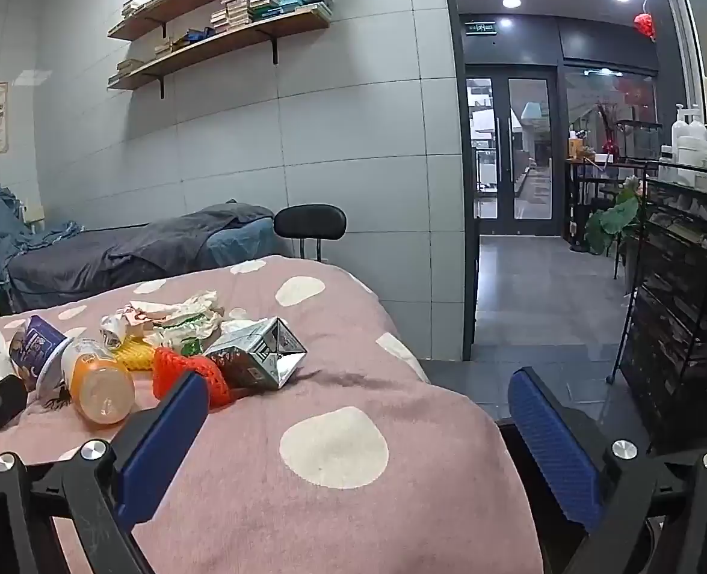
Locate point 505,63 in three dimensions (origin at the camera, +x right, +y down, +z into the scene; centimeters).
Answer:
(179.1, -262.1, 351.3)

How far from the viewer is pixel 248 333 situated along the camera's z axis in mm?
308

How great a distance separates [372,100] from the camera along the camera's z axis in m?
1.301

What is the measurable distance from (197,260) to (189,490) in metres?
0.938

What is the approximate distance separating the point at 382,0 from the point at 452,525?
1.583 m

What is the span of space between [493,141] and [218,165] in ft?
11.571

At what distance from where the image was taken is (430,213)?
139.4 cm

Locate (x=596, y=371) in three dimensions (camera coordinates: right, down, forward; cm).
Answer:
(103.7, 37.4, 131.1)

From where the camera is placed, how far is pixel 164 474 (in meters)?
0.081

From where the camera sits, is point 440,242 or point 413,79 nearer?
point 413,79

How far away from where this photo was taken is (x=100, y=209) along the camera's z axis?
194.2 cm

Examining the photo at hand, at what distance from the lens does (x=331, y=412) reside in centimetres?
25.3

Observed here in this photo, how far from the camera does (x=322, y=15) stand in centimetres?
113.0

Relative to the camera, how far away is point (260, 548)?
150mm

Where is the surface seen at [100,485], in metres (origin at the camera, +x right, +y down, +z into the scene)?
(-0.055, 0.044, 0.057)

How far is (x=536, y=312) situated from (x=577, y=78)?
10.491 feet

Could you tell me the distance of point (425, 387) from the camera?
0.275 metres

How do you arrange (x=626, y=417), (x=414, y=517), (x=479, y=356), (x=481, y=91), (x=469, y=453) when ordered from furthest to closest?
(x=481, y=91) → (x=479, y=356) → (x=626, y=417) → (x=469, y=453) → (x=414, y=517)

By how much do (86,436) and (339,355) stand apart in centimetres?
24.7

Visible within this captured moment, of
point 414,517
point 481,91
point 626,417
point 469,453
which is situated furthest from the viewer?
point 481,91

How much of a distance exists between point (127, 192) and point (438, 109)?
5.703 feet

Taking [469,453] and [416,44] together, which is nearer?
[469,453]

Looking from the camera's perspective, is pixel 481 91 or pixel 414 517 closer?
pixel 414 517
